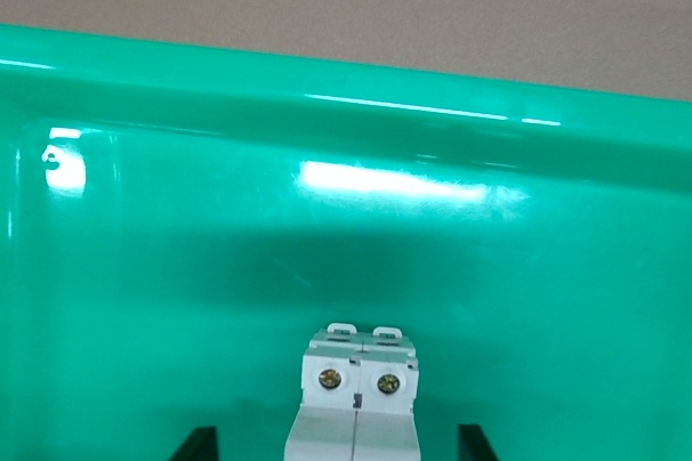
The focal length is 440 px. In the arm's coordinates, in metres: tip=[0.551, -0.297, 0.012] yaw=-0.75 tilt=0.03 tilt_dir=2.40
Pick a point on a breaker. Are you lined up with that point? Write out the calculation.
Breaker: at (353, 450)
Going straight down, the gripper lands at: (337, 436)
Error right in the image ≈ 0.008 m
Error up in the image ≈ 0.019 m (measured parallel to the ground, though from here the point appears below the landing spot)
Image right, in the arm's axes = (cos(yaw), sin(yaw)) = (cos(-0.75), sin(-0.75)) = (0.732, -0.682)
Image up, in the arm's axes = (-sin(yaw), cos(yaw)) = (0.682, 0.732)
Move = error right × image right + error up × image up = 0.008 × (0.732, -0.682) + 0.019 × (0.682, 0.732) = (0.019, 0.008) m
New position = tip + move = (0.551, -0.297) + (0.019, 0.008) = (0.570, -0.289) m
Distance to move = √(0.019² + 0.008²) = 0.021 m
Lined up (within 0.02 m)? 0.021 ≥ 0.02, so no
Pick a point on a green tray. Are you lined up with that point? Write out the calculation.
Green tray: at (208, 204)
Going straight down, the gripper lands at: (337, 436)
Error right in the image ≈ -0.049 m
Error up in the image ≈ 0.087 m
Image right, in the arm's axes = (cos(yaw), sin(yaw)) = (cos(-0.75), sin(-0.75)) = (0.732, -0.682)
Image up, in the arm's axes = (-sin(yaw), cos(yaw)) = (0.682, 0.732)
Move = error right × image right + error up × image up = -0.049 × (0.732, -0.682) + 0.087 × (0.682, 0.732) = (0.023, 0.097) m
New position = tip + move = (0.551, -0.297) + (0.023, 0.097) = (0.574, -0.200) m
Distance to move = √(0.023² + 0.097²) = 0.100 m
Lined up (within 0.02 m)? 0.100 ≥ 0.02, so no
